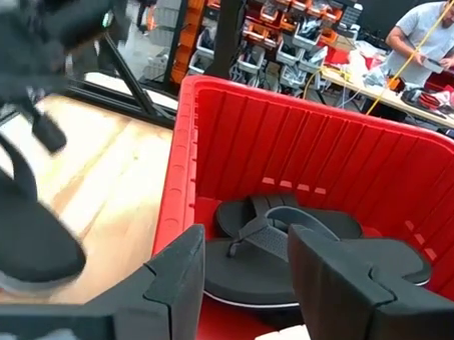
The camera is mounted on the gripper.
Prompt: Camera-to-flip-flop at (236, 213) range, in mm? Answer in JSON.
Response: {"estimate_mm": 534}

Prompt: What's the planar correction from the current tool axis to the black slide at (249, 283), in mm? Answer in JSON. Use signs: + is right and down.
Response: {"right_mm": 29, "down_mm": 183}

Prompt: Teleop check — nudging the hand 91mm forward, would it still be short of the black slide at (249, 283)? Answer in JSON.
Response: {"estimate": true}

